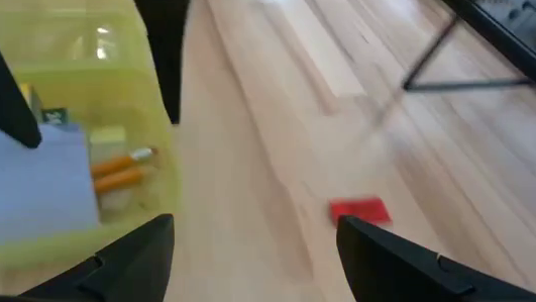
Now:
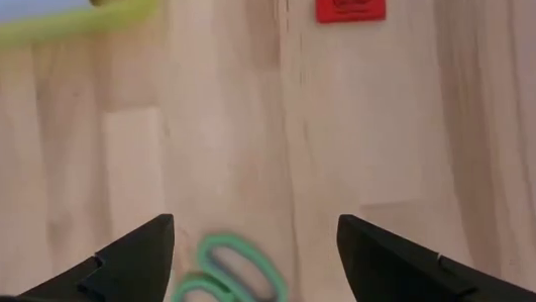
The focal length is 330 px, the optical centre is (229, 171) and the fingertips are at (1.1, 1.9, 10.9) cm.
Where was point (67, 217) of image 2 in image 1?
out of view
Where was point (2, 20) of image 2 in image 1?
out of view
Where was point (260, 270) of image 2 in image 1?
out of view
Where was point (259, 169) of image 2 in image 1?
out of view
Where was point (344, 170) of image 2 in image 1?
out of view
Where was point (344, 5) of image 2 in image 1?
[354, 209]
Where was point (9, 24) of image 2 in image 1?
out of view
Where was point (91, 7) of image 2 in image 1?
[98, 225]
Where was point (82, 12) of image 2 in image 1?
[85, 232]
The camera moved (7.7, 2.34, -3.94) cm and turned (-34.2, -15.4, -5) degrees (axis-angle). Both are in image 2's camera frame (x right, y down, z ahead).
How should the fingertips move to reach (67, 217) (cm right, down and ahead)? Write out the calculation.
Same point in image 1: out of view, so can't triangulate
Depth ~ 24.6 cm
Right of the camera = (x - centre x) * depth / focal length = (67 - 229) * 24.6 / 330 = -12.1 cm
Down from the camera = (y - centre y) * depth / focal length = (217 - 171) * 24.6 / 330 = 3.4 cm
From the fingertips = (right, down, depth) - fingertips = (-12.1, 3.4, 24.6) - (1.1, 1.9, 10.9) = (-13.2, 1.5, 13.7) cm
Would closing now pinch that exact spot? no
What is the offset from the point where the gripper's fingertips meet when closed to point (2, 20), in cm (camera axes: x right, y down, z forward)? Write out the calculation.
Same point in image 1: out of view, so can't triangulate
Depth ~ 23.6 cm
Right of the camera ~ -16.4 cm
Down from the camera ~ -10.9 cm
From the fingertips = (right, down, depth) - fingertips = (-16.4, -10.9, 23.6) - (1.1, 1.9, 10.9) = (-17.5, -12.8, 12.7) cm
Would closing now pinch that exact spot? no
